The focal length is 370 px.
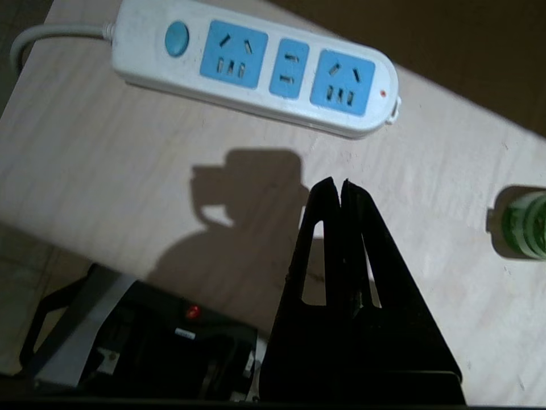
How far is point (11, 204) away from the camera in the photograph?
258 millimetres

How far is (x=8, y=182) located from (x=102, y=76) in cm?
9.4

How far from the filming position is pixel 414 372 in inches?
2.55

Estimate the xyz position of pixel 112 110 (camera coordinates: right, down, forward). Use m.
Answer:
(-0.105, -0.062, 0.252)

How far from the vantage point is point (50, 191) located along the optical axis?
25.7 cm

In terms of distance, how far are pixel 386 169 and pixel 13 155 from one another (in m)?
0.247

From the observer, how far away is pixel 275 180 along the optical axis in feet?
0.803

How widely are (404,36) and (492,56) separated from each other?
2.41 inches

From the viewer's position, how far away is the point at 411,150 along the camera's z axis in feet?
0.784

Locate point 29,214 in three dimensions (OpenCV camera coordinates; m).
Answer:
(-0.161, 0.006, 0.258)

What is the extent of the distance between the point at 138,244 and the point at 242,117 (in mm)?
109

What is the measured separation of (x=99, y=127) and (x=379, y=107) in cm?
18.3

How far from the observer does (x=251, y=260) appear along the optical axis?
0.247m

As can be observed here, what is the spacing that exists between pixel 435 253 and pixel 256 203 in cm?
12.6

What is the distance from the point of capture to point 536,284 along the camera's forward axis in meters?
0.237

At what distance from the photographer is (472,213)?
0.239m

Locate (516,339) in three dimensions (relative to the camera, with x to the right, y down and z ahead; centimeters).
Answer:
(16.9, 9.4, 23.8)

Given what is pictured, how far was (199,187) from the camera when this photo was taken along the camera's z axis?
24.9 centimetres
